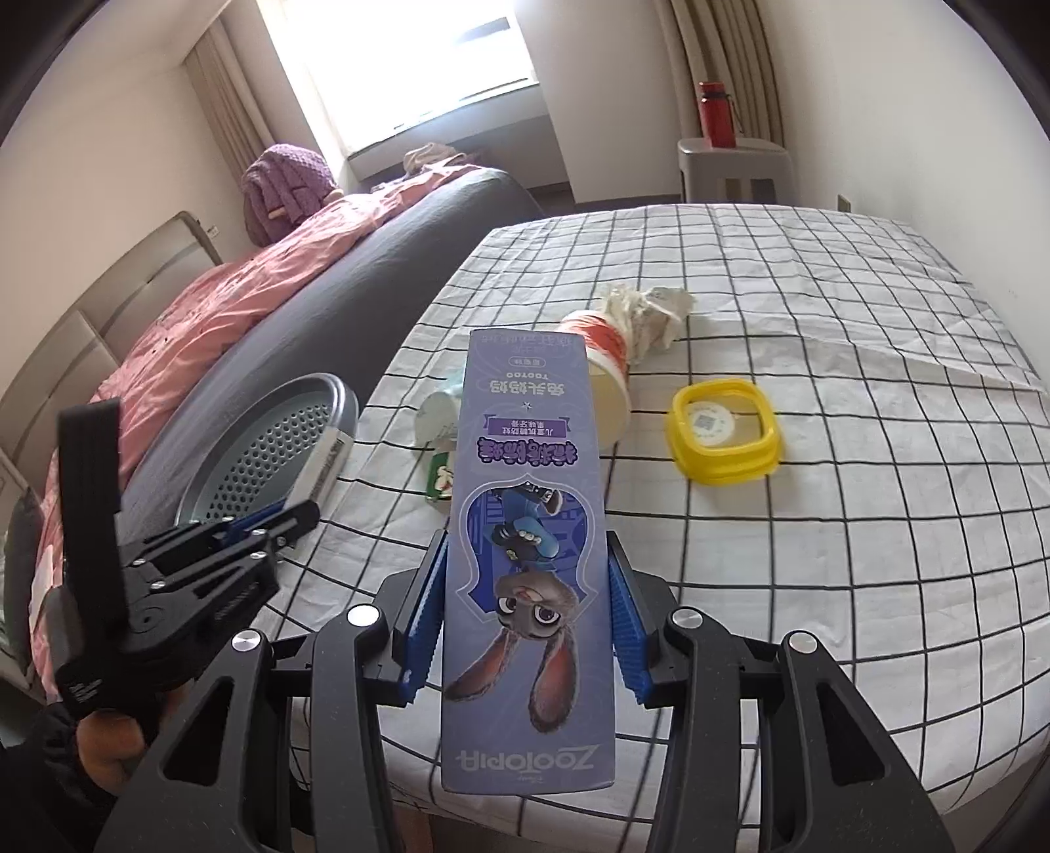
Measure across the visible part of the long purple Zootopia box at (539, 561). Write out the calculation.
Real size ≈ 4.1 cm
Endpoints: (448, 561), (606, 561)
Size in pixels = 606 − 448 = 158 px
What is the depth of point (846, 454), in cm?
18.6
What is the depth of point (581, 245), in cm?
47.6
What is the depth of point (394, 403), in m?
0.34
